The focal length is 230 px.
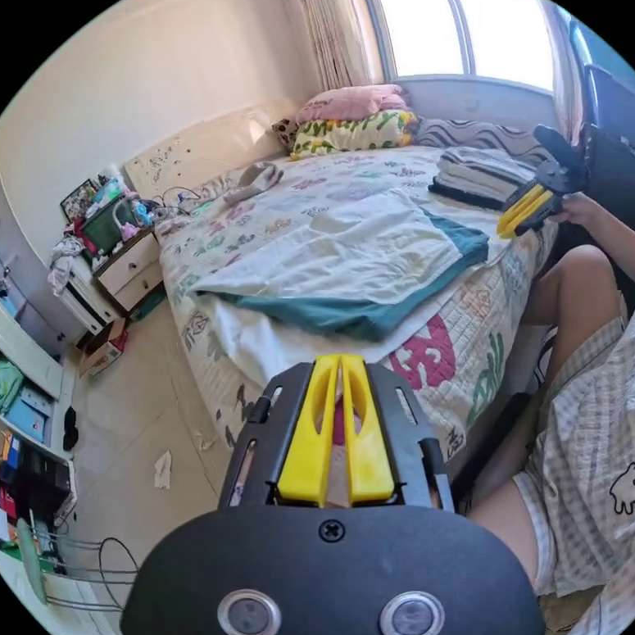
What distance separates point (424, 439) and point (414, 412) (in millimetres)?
13

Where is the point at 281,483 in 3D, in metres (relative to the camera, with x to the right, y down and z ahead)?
(-0.012, 0.048, 0.057)

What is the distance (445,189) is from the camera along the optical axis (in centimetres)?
49.5

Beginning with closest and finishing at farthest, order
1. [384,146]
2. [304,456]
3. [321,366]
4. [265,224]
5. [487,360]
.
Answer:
[304,456] → [321,366] → [487,360] → [265,224] → [384,146]

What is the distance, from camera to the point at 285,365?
23.7cm

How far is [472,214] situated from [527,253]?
143 millimetres

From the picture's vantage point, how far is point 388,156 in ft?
3.148

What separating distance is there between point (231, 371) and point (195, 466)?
2.236 feet

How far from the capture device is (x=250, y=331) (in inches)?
11.20

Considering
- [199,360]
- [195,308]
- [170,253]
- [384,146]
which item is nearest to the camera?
[199,360]

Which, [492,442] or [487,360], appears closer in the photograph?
[487,360]

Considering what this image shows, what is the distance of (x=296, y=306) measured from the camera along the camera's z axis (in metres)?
0.275

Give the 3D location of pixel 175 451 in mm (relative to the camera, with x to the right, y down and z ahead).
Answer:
(-568, 491, 701)

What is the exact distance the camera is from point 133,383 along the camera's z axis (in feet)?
3.371

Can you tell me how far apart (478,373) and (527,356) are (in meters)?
0.568

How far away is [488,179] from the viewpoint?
1.325ft

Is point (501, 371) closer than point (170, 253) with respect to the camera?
Yes

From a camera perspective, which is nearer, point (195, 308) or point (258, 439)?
point (258, 439)

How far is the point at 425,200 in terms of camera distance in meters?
0.488

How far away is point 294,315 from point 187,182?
211.0 cm

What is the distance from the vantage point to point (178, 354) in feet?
3.477

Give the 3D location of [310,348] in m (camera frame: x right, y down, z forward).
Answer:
(-0.008, 0.033, 0.243)

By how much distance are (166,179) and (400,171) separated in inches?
73.72
